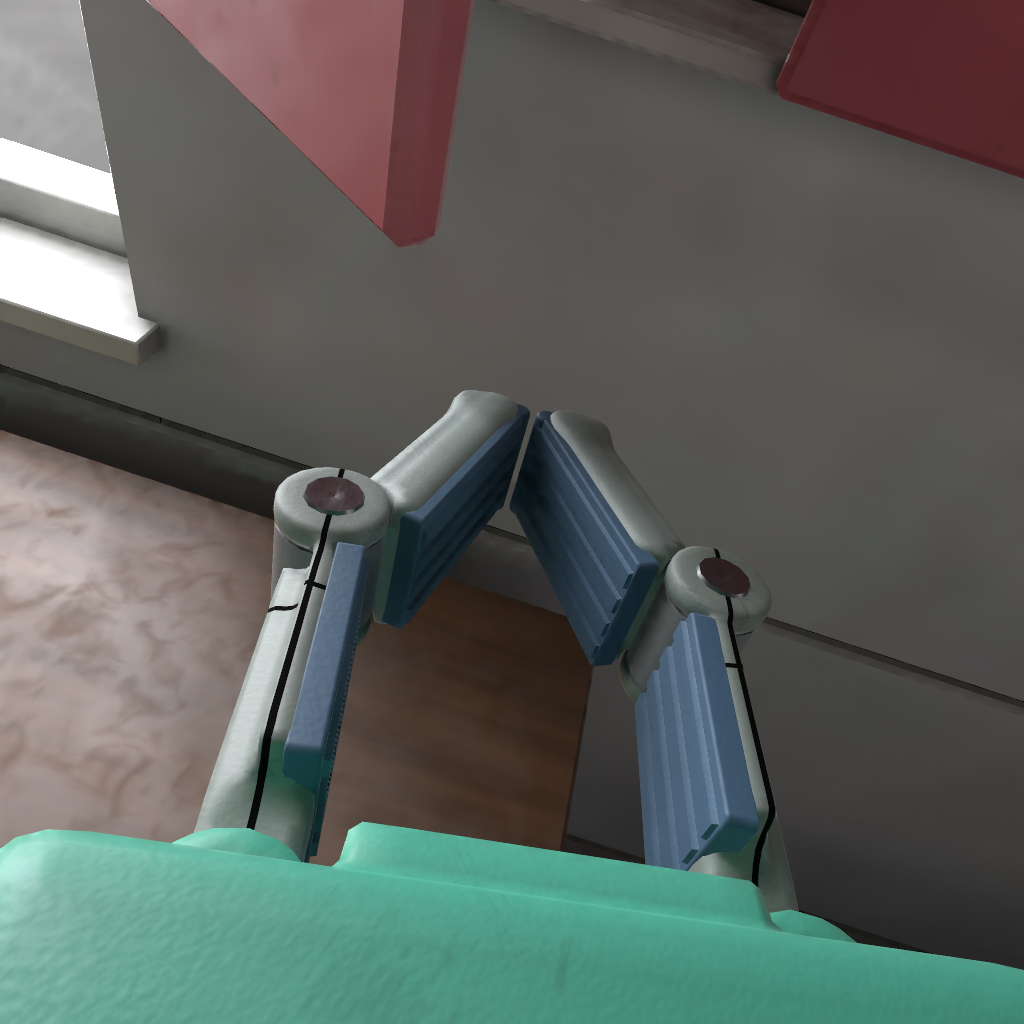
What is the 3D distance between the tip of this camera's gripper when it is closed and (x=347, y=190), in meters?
0.061

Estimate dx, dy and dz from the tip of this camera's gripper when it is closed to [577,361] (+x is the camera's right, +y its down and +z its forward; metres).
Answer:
(0.050, -0.112, 0.419)

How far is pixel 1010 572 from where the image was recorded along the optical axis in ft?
1.942

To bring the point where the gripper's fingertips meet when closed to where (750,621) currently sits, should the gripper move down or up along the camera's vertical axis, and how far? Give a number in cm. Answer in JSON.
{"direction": "down", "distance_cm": 2.1}

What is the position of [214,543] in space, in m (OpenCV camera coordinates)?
(-0.263, 0.028, 0.616)

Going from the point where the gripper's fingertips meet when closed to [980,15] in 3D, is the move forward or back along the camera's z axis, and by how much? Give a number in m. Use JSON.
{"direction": "forward", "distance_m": 0.114}

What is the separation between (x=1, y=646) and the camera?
513 mm

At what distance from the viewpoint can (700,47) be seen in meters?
0.276

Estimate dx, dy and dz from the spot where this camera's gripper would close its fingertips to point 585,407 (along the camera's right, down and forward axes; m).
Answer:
(0.059, -0.080, 0.447)

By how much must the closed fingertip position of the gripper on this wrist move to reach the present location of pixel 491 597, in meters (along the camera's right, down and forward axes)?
(-0.020, 0.085, 0.517)

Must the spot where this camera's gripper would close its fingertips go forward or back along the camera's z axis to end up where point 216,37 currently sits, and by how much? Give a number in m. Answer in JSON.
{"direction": "forward", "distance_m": 0.023}

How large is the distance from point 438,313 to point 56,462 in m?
0.387

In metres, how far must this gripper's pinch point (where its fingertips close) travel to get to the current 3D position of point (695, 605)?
0.045

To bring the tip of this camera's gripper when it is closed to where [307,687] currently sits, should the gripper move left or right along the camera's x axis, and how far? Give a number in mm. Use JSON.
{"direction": "left", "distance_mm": 21}

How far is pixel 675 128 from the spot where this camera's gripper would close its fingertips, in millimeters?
384

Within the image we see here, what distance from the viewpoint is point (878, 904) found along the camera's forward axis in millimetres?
1083

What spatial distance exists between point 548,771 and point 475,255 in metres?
0.394

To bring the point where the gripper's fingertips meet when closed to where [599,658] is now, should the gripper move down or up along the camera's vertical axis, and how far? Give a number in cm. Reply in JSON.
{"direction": "down", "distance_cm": 2.9}

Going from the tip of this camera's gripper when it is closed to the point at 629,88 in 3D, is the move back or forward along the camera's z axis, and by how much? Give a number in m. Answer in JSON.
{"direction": "forward", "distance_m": 0.286}

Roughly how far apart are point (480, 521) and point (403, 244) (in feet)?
0.170
